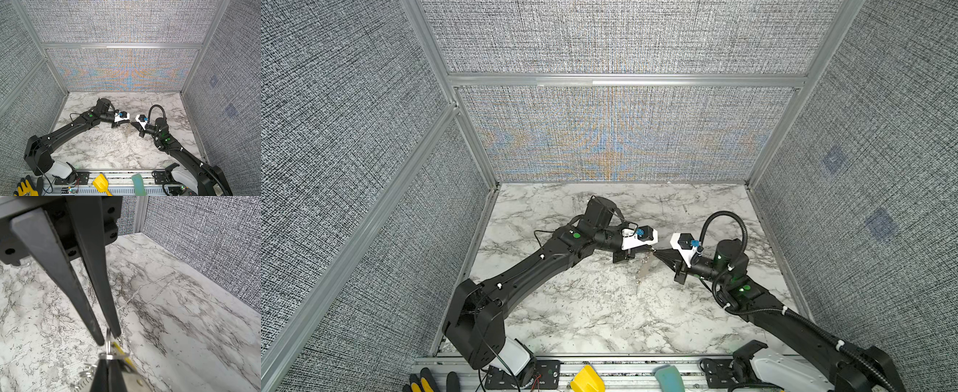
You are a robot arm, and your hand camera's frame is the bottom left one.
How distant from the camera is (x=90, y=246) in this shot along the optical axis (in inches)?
3.50

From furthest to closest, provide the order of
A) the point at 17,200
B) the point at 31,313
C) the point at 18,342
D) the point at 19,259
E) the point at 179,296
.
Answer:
the point at 179,296 → the point at 31,313 → the point at 18,342 → the point at 19,259 → the point at 17,200

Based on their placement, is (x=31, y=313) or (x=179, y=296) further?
(x=179, y=296)

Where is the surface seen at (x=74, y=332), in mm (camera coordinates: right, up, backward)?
(-129, -80, -374)

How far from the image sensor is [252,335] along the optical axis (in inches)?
17.69

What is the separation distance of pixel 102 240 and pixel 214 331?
42.3 cm

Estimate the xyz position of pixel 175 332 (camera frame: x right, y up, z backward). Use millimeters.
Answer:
(102, -81, -417)

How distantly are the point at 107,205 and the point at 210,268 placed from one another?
1.973 feet

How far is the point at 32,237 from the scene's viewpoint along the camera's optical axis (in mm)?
80

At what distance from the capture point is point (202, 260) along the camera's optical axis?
65.2cm

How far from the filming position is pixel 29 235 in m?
0.079

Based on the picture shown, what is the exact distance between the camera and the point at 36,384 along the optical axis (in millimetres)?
288

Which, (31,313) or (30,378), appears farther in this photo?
(31,313)

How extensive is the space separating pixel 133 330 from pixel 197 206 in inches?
19.52

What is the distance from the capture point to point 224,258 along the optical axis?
58.5 cm

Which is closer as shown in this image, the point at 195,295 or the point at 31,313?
the point at 31,313

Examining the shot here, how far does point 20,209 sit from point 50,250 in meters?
0.027

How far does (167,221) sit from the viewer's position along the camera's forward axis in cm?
73.1

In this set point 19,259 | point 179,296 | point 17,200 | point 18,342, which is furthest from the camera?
point 179,296

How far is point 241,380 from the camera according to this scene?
363mm

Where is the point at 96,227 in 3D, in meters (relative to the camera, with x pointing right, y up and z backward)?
(-0.020, 0.036, -0.089)

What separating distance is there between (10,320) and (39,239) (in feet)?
1.246

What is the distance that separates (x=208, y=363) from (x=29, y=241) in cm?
39.3
